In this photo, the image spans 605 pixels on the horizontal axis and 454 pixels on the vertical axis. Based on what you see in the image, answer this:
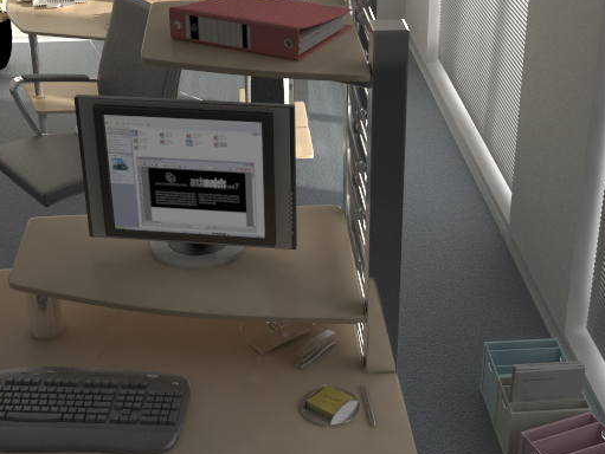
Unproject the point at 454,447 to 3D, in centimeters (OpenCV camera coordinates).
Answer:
(48, 69, 333)

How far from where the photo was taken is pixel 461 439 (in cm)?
337

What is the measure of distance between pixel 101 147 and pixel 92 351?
49 centimetres

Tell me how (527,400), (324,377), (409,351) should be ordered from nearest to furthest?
(324,377)
(527,400)
(409,351)

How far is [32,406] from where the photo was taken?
234 centimetres

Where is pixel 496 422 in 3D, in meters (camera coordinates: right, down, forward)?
(0.62, 0.62, 3.38)

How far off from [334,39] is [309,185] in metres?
2.66

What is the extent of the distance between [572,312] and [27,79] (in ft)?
7.26

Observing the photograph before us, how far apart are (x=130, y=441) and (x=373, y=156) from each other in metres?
0.79

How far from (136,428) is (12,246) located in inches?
93.6

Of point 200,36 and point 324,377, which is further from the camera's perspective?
point 324,377

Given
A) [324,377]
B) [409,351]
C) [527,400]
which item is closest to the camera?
[324,377]

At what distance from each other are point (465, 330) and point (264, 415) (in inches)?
66.8

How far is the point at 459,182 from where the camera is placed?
16.2 feet

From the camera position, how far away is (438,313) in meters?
3.98

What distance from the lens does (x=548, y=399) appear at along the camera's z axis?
322 centimetres

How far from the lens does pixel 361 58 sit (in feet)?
7.16

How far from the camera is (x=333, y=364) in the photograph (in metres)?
2.49

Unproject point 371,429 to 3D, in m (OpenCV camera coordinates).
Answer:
(0.15, 0.44, 2.29)

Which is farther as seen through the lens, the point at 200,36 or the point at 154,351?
the point at 154,351

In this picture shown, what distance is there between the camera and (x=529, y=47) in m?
4.01

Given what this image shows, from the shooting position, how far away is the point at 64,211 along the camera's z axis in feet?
15.5

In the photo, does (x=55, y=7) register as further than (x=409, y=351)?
Yes
